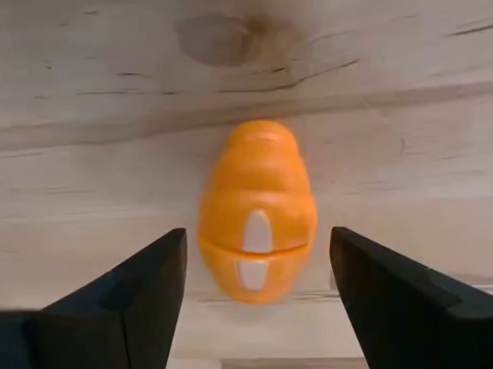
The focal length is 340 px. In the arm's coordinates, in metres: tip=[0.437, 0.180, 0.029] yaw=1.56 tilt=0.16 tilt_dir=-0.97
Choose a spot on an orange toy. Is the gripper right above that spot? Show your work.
Orange toy: at (258, 210)
Spot straight below the gripper: (264, 241)
Error right in the image: about -0.003 m
Error up in the image: about 0.012 m
Image right, in the arm's axes = (cos(yaw), sin(yaw)) = (cos(1.56), sin(1.56)) = (0.011, 1.000)
Image up, in the arm's axes = (-sin(yaw), cos(yaw)) = (-1.000, 0.011)
Move = error right * image right + error up * image up = -0.003 * (0.011, 1.000) + 0.012 * (-1.000, 0.011) = (-0.012, -0.003) m
Goal = tip + move = (0.437, 0.180) + (-0.012, -0.003) = (0.425, 0.177) m
Distance to move = sqrt((-0.012)^2 + (-0.003)^2) = 0.012 m
Lined up (within 0.02 m)? 0.012 < 0.02, so yes
